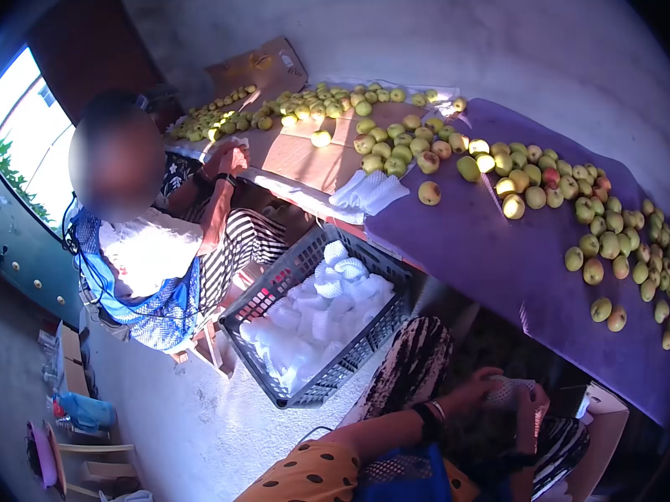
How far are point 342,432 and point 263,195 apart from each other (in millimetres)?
1078

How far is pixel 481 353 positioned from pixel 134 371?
64.31 inches

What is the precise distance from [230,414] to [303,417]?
0.309 m

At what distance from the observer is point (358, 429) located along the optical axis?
0.300 m

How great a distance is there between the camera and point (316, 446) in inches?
9.97

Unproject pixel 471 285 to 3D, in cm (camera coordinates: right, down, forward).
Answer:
(27.1, 6.6, 45.5)

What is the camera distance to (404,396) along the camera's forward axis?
1.201 feet

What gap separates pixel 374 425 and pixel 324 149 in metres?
0.782

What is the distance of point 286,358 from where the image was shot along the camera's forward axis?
667mm

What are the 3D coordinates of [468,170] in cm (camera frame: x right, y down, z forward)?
(33.8, -20.8, 57.1)

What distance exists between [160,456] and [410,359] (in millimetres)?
1224

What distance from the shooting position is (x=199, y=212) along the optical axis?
82.6 centimetres

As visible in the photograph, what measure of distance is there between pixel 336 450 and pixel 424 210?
20.30 inches

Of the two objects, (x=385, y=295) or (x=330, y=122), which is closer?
(x=385, y=295)

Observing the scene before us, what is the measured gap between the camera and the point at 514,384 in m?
0.349

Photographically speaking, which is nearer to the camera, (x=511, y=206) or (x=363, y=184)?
(x=511, y=206)

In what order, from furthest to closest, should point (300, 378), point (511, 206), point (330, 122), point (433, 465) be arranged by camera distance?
point (330, 122) → point (300, 378) → point (511, 206) → point (433, 465)

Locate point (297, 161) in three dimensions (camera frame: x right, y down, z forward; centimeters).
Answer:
(-12.2, -29.8, 81.7)

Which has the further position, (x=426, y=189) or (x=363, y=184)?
(x=363, y=184)

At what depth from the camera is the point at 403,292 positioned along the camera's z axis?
69.5 centimetres

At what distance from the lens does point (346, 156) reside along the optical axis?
0.763m

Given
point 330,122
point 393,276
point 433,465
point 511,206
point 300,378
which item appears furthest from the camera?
point 330,122

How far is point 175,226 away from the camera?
1.674 feet
